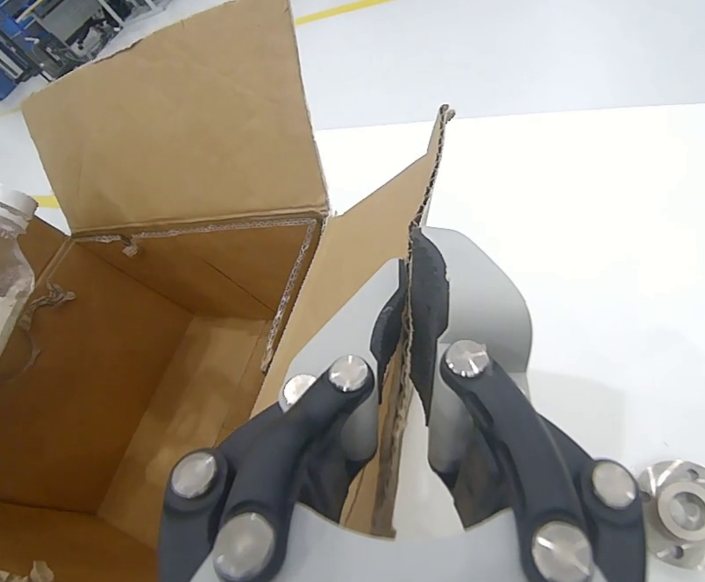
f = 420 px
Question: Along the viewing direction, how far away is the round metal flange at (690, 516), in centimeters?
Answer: About 20.5 cm from the camera.

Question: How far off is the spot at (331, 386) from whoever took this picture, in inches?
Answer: Roughly 3.4 in from the viewpoint.

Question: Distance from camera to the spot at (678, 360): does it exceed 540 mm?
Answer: No

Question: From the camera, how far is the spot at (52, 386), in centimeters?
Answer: The depth is 40.4 cm.

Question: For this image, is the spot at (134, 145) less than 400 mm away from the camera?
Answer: Yes

